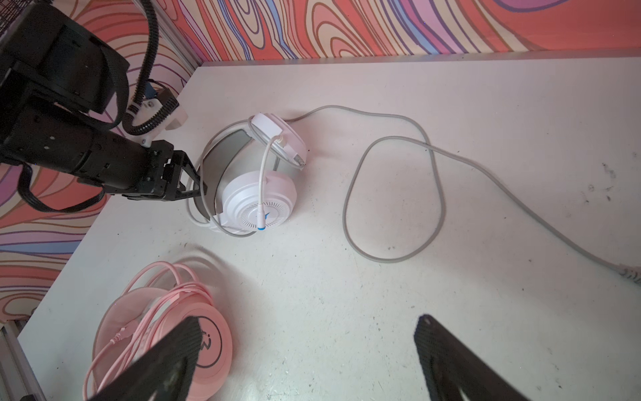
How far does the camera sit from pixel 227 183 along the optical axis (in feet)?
1.37

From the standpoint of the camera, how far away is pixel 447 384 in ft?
0.26

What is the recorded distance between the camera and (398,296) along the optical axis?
0.25 meters

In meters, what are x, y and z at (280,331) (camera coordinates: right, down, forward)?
(-0.034, 0.156, 0.282)

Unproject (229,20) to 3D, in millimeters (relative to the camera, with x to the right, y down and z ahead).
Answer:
(-180, -389, 521)

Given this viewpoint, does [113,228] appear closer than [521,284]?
No

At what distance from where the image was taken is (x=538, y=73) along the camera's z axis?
0.30m

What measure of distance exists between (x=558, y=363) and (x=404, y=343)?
0.12 meters

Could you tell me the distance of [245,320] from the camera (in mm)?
303

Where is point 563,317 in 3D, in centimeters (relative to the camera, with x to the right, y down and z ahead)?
(23.1, 9.9, 20.2)

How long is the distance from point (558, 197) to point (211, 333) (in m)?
0.41

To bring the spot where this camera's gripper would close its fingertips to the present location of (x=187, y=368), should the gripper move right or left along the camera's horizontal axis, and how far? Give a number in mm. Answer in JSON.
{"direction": "left", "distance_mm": 43}

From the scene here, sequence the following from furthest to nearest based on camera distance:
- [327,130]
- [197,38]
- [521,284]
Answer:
[197,38] → [327,130] → [521,284]

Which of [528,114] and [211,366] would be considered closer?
[211,366]

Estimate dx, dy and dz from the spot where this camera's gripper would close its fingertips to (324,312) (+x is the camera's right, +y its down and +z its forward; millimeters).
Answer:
(22, 78, 179)

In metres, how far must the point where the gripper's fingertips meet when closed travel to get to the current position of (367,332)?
0.19

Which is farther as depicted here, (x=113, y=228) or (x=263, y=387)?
(x=113, y=228)

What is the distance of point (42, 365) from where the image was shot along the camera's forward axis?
1.307 ft

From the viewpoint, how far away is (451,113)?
31.9cm

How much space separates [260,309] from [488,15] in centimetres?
50.8

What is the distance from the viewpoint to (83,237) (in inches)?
20.00

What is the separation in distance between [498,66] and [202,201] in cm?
47.3

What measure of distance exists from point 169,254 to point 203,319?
180 mm

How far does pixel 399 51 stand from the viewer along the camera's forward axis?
1.374 ft

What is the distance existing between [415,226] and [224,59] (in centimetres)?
65.7

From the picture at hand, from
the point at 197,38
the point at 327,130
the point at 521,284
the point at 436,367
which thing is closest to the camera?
the point at 436,367

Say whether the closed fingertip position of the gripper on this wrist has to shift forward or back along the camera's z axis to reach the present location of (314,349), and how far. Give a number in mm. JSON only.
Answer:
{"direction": "forward", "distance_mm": 166}
